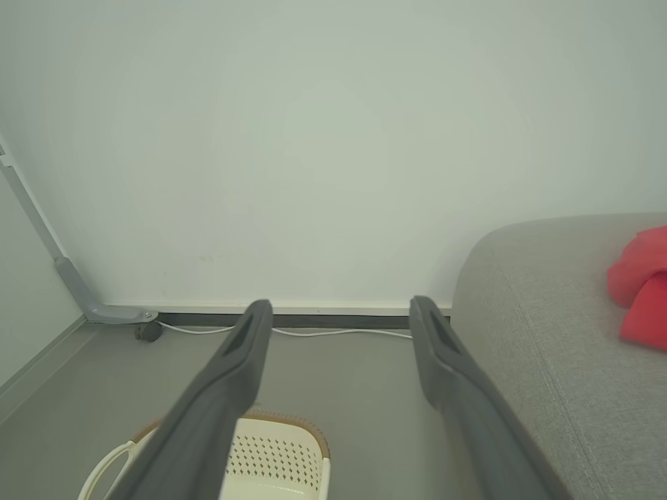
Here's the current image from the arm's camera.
camera-to-spot at (134, 302) distance = 978 mm.
more distant: the spot at (618, 332) or the spot at (103, 74) = The spot at (103, 74).
the spot at (308, 280) depth estimate = 850 mm.
estimated 3D distance, the spot at (103, 74) to the spot at (134, 302) = 593 mm.
measured depth of the spot at (137, 66) = 658 mm.
the spot at (137, 66) distance from the spot at (271, 209) = 359 mm.
